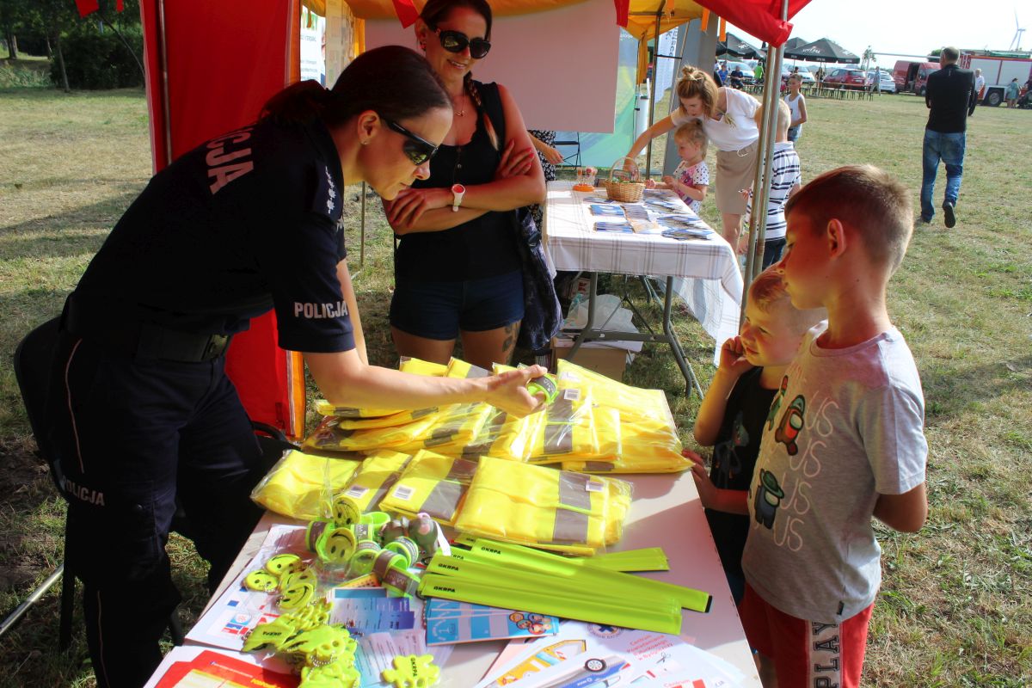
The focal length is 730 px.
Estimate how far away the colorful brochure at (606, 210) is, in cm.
419.5
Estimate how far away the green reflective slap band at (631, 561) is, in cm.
136.2
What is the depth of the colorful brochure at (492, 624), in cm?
117.5
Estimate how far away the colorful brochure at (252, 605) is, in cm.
119.5
